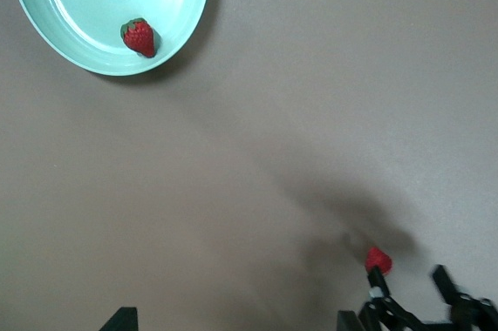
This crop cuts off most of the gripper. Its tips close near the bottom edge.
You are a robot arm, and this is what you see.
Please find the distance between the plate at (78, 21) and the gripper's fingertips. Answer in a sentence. The separation between the fingertips and the plate measures 36.3 centimeters.
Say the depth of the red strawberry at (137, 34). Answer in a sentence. The red strawberry at (137, 34) has a depth from the camera of 33.1 centimeters.
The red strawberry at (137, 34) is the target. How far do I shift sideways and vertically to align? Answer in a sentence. The in-plane displacement between the gripper axis and the red strawberry at (137, 34) amounts to 11.0 centimeters to the left and 21.2 centimeters up.
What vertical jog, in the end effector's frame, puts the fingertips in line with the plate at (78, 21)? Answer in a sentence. The TCP, moving up or down in the gripper's own frame to center on the plate at (78, 21), needs to go 23.5 centimeters up.
